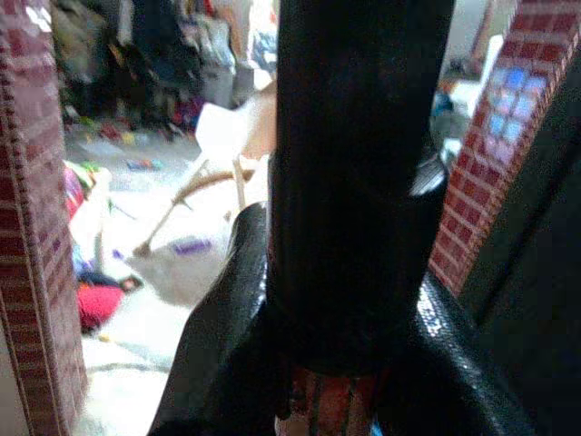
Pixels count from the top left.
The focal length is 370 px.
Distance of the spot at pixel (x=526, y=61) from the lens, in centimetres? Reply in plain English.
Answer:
The estimated depth of the spot at pixel (x=526, y=61) from the camera is 74.3 cm.
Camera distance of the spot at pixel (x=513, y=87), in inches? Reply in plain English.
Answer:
The camera sees the spot at pixel (x=513, y=87) at a depth of 30.2 in.
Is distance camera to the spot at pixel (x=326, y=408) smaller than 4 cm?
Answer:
No
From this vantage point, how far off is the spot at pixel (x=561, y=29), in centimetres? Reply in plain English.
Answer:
In this image, the depth of the spot at pixel (x=561, y=29) is roughly 68.5 cm.
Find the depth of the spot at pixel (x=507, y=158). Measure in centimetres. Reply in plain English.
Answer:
From the lens, the spot at pixel (x=507, y=158) is about 76.7 cm away.
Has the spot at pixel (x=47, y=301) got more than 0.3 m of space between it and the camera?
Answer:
Yes
